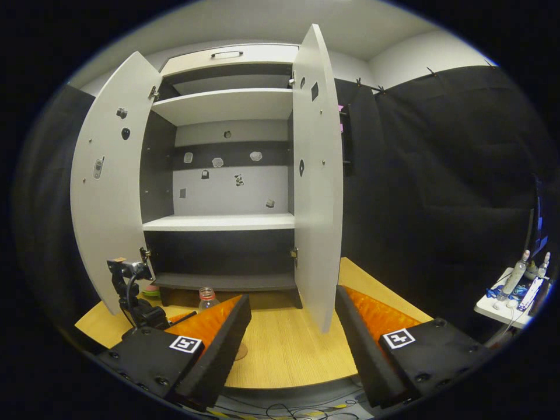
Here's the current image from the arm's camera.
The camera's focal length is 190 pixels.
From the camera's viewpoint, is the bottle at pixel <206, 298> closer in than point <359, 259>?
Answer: Yes
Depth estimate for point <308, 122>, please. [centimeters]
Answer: Its depth is about 33.3 cm.
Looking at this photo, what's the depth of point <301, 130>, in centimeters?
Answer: Point <301, 130> sits about 38.6 cm away.
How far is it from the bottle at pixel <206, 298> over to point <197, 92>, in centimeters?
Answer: Estimated: 83.4 cm.
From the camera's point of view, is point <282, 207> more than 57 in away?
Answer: No
